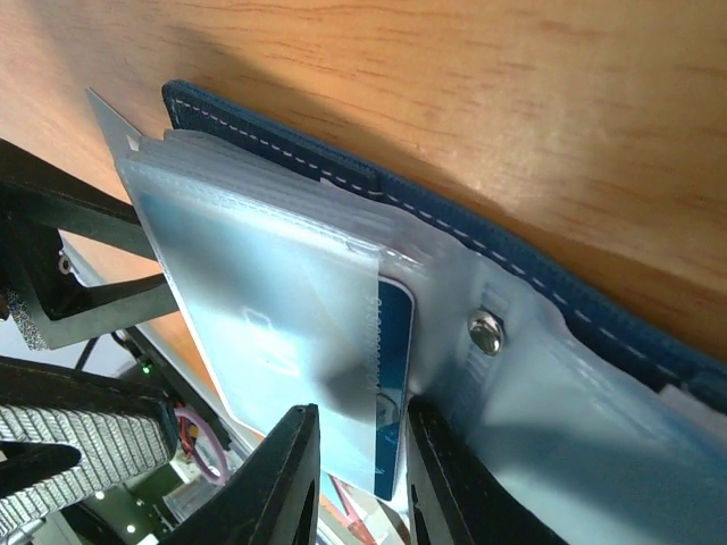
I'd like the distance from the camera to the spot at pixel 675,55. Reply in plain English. Roughly 3.3 centimetres from the viewpoint.
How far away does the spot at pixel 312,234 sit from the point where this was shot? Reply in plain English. About 6.8 centimetres from the camera.
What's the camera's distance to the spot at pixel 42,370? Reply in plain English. About 7.6 centimetres.
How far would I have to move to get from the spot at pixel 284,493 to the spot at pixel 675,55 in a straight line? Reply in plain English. About 6.6 centimetres apart.
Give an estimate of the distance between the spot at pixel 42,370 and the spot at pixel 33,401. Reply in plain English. They're about 0.7 centimetres apart.
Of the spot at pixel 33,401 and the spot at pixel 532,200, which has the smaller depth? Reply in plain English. The nearer one is the spot at pixel 532,200.
